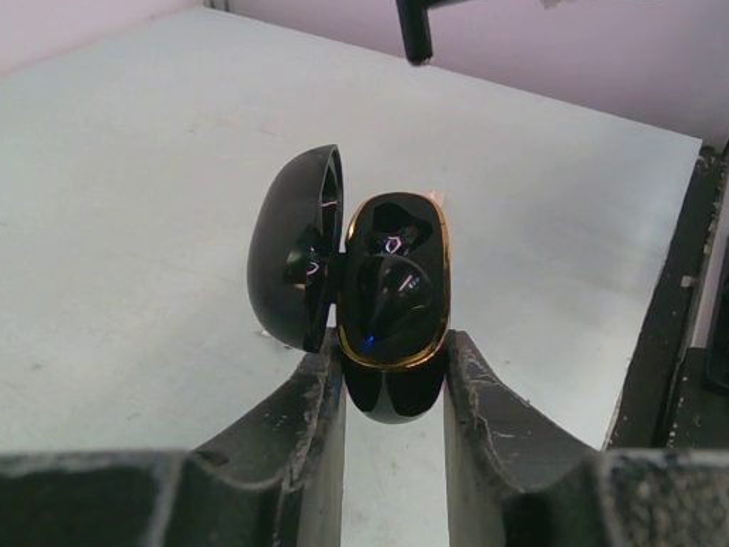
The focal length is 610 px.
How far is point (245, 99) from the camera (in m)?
0.652
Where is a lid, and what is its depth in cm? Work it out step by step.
Pixel: (297, 229)
Endpoints: (250, 243), (338, 250)
Size in the image = √((338 - 250)² + (250 - 243)²) = 88 px
True size ≈ 1.8 cm
Depth = focal length × true size / size in the image = 610 × 1.8 / 88 = 12.5 cm
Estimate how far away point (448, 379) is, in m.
0.123
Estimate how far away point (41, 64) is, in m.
0.692
